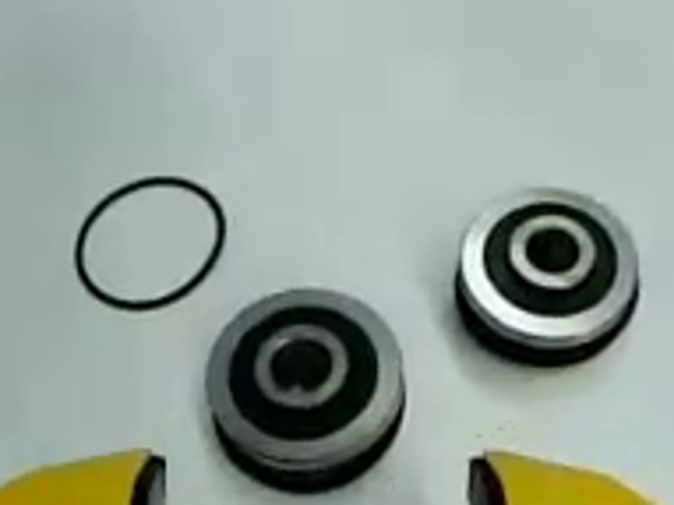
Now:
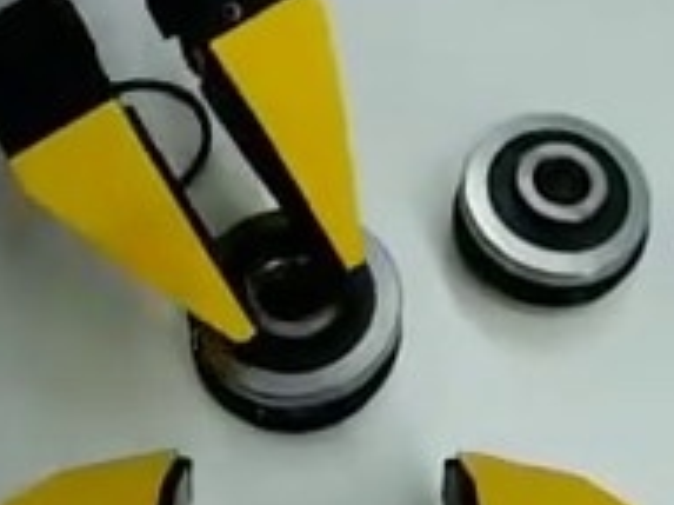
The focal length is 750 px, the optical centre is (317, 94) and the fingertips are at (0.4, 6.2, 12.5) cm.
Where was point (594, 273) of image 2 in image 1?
[588, 333]
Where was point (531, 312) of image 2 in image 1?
[529, 373]
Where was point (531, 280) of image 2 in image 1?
[528, 345]
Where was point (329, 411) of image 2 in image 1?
[340, 472]
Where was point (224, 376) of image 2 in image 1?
[241, 443]
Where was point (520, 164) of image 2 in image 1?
[513, 238]
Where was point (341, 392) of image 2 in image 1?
[350, 454]
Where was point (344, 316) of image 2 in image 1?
[350, 384]
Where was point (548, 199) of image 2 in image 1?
[541, 269]
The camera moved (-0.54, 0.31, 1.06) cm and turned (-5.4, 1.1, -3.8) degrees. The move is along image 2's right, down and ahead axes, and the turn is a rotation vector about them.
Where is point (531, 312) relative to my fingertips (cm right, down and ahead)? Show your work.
Same point in image 1: (529, 373)
Lens distortion: large, but it mostly cancels out here
Corrected for the turn = (529, 373) rotated by (5.4, -1.1, 3.8) degrees = (491, 306)
Parallax in x = 491 − 531 = -40 px
Pixels from centre = 491 − 317 = 174 px
Depth = (focal length × move right − pixels from centre × move ahead) ÷ parallax = (750 × (-0.54) − 174 × 1.06) ÷ (-40) = (-405 − 184.44) ÷ (-40) = -589.44 ÷ (-40) = 14.7 cm
Right of the camera ≈ 4.4 cm
Down from the camera ≈ 4.5 cm
Offset = (right, down, depth) − fingertips = (4.4, 4.5, 14.7) − (0.4, 6.2, 12.5) = (4.0, -1.7, 2.2) cm
Between the fingers? no
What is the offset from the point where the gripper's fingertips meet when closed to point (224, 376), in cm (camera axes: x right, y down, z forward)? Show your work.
Same point in image 1: (241, 443)
Lens distortion: too large to triangulate
Depth by eye ≈ 13.3 cm
Right of the camera ≈ -1.8 cm
Down from the camera ≈ 5.3 cm
Offset = (right, down, depth) − fingertips = (-1.8, 5.3, 13.3) − (0.4, 6.2, 12.5) = (-2.2, -0.9, 0.8) cm
Between the fingers? maybe
